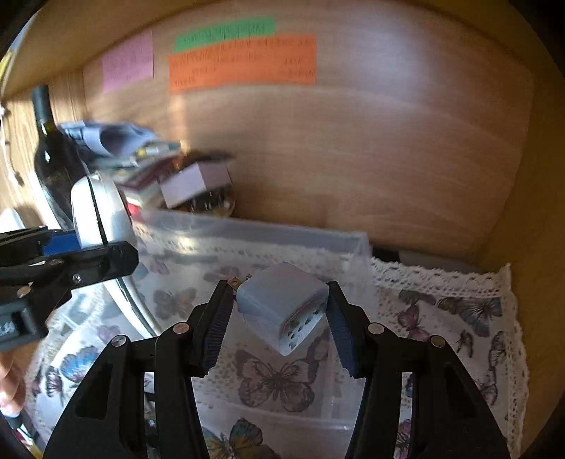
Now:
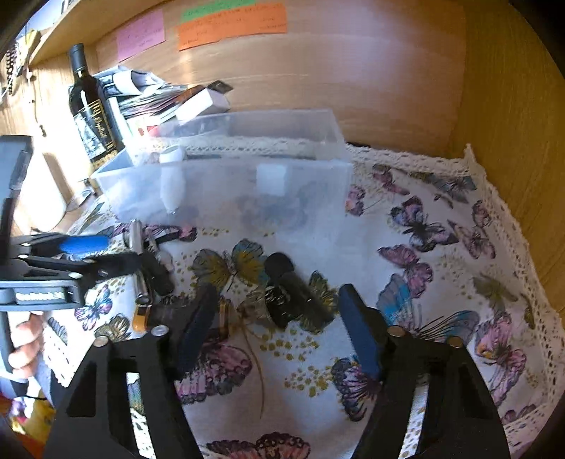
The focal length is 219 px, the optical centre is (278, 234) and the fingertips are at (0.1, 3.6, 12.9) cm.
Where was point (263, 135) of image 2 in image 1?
[271, 241]
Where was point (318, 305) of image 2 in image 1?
out of view
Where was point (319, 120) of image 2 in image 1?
[348, 243]
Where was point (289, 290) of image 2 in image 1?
out of view
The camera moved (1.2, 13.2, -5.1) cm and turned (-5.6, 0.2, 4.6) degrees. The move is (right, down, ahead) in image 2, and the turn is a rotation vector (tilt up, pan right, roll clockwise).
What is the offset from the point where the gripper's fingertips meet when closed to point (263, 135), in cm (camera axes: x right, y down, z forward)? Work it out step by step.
Match in image 1: (271, 241)
Lens distortion: too large to triangulate
Depth ≈ 29.6 cm
Right of the camera ≈ -2.1 cm
Down from the camera ≈ -14.5 cm
From the fingertips = (right, down, depth) - fingertips = (-2.1, -14.5, 29.6) - (0.1, 3.6, 12.9) = (-2.2, -18.1, 16.7) cm
Would the fingertips close on that exact spot? no
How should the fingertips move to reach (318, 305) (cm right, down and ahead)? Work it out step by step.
Match in image 1: out of view, so can't triangulate
Depth ≈ 13.2 cm
Right of the camera ≈ 2.6 cm
Down from the camera ≈ 4.5 cm
From the fingertips = (right, down, depth) - fingertips = (2.6, 4.5, 13.2) - (0.1, 3.6, 12.9) = (2.5, 0.9, 0.3) cm
Would the fingertips close on that exact spot? maybe
